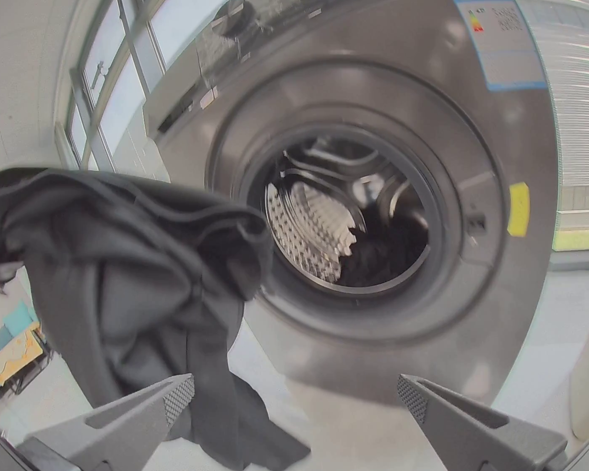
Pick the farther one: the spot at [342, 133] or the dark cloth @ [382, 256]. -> dark cloth @ [382, 256]
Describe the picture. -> A gripper's two jaws are in front of an open grey washing machine with dark fabric inside, and a dark garment is on the left.
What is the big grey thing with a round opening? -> It is a front-loading washing machine.
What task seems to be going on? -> Loading or unloading laundry
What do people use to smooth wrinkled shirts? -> An iron
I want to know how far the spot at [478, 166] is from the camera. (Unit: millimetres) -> 179
